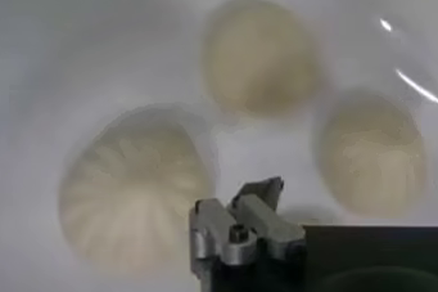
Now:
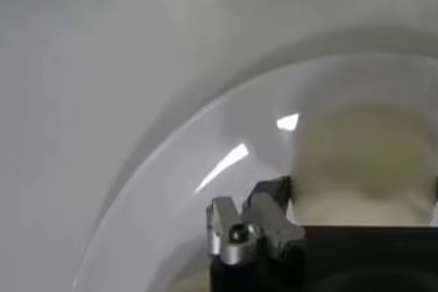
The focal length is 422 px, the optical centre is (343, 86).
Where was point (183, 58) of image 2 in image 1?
out of view
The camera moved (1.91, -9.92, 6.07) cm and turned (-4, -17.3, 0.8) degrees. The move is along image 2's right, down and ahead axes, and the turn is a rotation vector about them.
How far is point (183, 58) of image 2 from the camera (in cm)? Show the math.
In image 1: out of view, so can't triangulate
Depth: about 25.5 cm
